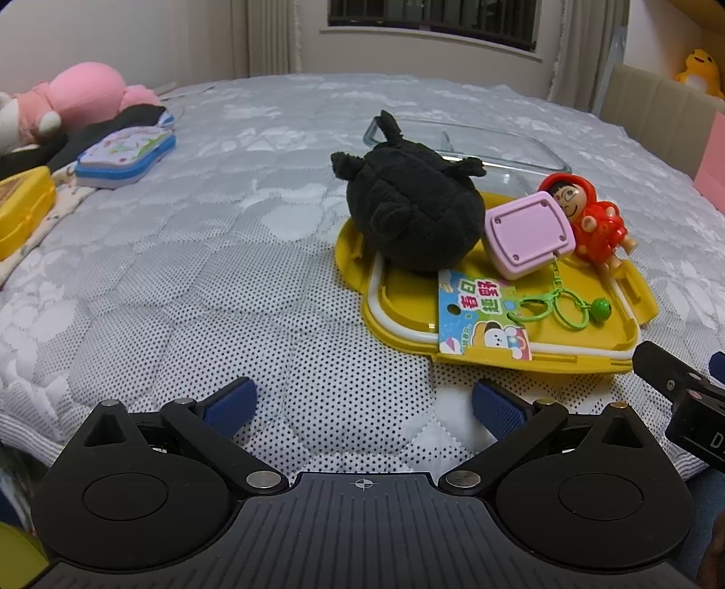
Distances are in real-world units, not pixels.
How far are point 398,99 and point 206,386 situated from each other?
754mm

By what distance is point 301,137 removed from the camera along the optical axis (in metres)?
0.428

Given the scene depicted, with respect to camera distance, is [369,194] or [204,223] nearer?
[369,194]

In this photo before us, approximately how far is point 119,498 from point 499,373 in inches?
6.52

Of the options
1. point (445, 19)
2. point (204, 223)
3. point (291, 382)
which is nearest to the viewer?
point (291, 382)

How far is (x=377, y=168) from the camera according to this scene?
0.583 feet

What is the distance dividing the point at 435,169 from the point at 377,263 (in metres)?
0.067

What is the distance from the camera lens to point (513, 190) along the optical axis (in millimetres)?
332

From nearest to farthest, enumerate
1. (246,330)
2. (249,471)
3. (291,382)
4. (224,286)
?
1. (249,471)
2. (291,382)
3. (246,330)
4. (224,286)

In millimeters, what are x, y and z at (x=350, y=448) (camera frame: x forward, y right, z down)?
(136, -5, 64)

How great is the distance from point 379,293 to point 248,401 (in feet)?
0.308

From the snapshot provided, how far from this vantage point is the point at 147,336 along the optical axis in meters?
0.168

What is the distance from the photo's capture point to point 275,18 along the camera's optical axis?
1.507 metres

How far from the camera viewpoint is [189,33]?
1.073 metres

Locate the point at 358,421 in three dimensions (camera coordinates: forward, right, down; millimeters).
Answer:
(142, -2, 54)

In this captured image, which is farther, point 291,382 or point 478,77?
point 478,77

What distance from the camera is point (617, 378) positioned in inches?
6.13

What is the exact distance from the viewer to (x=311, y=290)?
0.654ft

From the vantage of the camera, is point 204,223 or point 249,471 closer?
point 249,471

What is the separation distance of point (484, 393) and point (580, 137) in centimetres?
83.1

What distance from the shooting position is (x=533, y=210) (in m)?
0.191

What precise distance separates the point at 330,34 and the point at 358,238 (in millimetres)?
2181

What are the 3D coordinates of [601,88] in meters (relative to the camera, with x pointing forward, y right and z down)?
(1.471, 1.563, -1.378)
